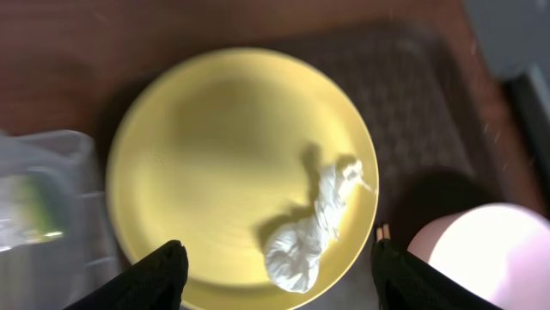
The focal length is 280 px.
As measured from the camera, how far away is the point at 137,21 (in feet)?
0.72

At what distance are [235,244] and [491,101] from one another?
0.26m

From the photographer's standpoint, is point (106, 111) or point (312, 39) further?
point (312, 39)

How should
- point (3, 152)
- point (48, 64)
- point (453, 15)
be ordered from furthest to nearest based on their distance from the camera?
1. point (453, 15)
2. point (48, 64)
3. point (3, 152)

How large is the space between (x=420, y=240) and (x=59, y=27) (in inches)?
12.44

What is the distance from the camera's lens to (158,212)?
195 mm

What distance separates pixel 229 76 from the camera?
209 millimetres

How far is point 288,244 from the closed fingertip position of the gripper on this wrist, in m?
0.10

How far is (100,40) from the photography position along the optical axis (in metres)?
0.21

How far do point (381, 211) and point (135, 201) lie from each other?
185 millimetres

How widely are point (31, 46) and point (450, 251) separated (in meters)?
0.36

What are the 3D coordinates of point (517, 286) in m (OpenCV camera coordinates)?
(0.186, 0.101, 0.214)

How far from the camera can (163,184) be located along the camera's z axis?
198 millimetres

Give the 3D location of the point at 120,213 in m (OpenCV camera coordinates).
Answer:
(-0.101, 0.037, 0.178)

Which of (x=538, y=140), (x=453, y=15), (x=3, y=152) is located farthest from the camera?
(x=453, y=15)

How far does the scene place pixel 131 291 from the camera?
62 mm

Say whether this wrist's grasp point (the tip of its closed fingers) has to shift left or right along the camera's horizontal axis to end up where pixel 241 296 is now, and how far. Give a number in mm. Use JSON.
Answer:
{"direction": "left", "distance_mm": 24}

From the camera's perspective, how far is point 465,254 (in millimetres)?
223

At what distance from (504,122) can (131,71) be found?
0.33m

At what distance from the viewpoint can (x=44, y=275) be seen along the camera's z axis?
17.9cm

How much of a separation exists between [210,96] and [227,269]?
0.420 ft

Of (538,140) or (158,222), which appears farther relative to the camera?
(538,140)

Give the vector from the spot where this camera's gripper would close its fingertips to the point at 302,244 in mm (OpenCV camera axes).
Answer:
(19, 28, 99)

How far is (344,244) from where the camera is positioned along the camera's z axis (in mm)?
205

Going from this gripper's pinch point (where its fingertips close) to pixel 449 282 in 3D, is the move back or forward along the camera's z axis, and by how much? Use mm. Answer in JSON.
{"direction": "back", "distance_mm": 32}

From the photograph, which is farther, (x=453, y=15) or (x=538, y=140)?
(x=453, y=15)

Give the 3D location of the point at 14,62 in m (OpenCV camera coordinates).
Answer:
(-0.193, -0.068, 0.202)
